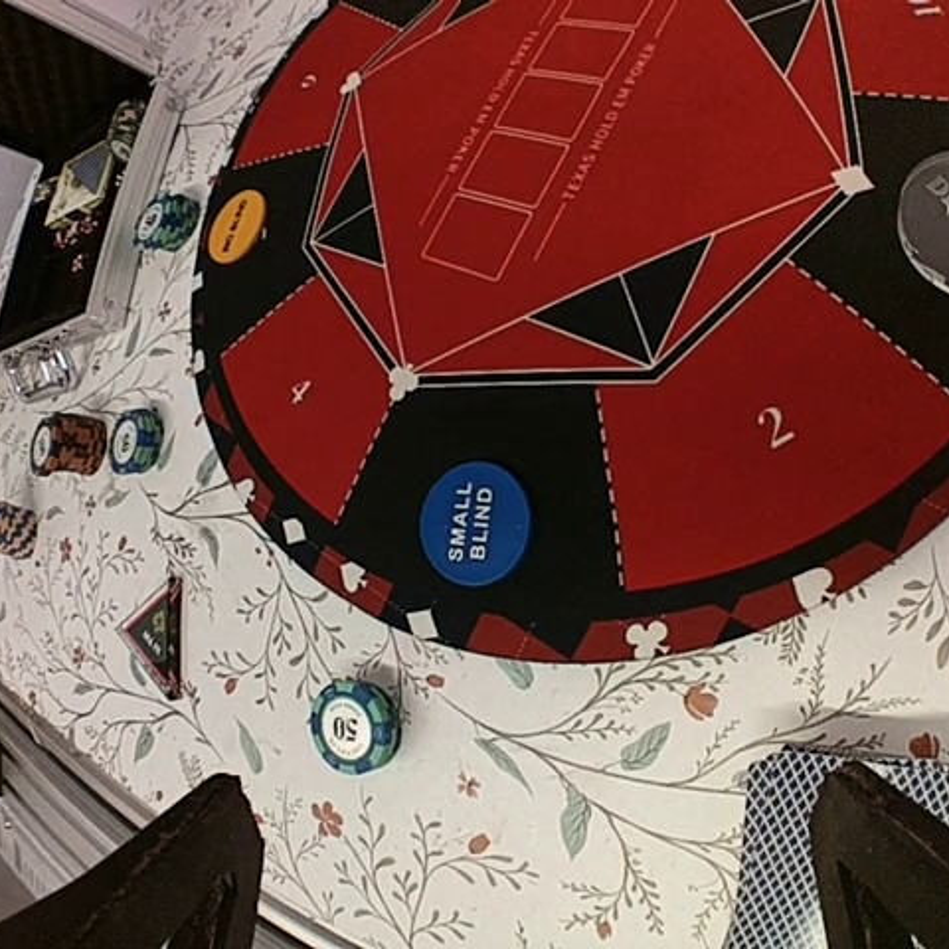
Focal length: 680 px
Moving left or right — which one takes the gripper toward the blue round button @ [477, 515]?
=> left
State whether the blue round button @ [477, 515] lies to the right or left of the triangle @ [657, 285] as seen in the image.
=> left
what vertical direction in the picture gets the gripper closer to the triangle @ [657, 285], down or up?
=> up
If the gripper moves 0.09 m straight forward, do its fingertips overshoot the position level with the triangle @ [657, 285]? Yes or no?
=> no
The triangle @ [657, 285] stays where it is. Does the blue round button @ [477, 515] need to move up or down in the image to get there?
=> up
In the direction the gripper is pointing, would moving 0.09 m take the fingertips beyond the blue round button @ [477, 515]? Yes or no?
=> no
